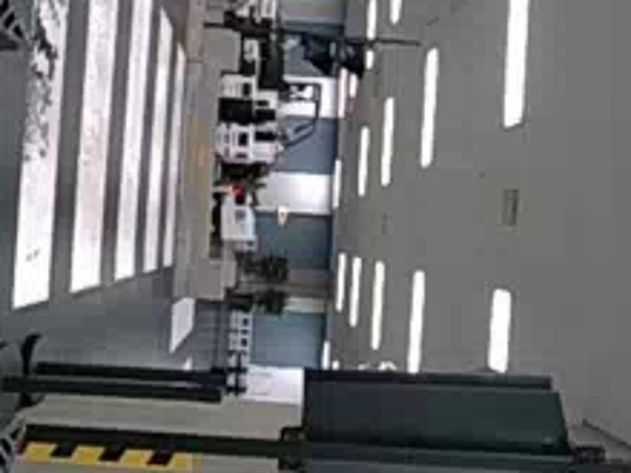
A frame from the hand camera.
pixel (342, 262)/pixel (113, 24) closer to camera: pixel (113, 24)
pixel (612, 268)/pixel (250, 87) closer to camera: pixel (612, 268)
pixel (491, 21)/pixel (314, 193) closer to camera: pixel (491, 21)
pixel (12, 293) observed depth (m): 2.25
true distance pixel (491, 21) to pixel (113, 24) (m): 2.79
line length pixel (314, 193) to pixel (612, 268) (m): 8.15
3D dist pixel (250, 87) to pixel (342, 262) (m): 3.72
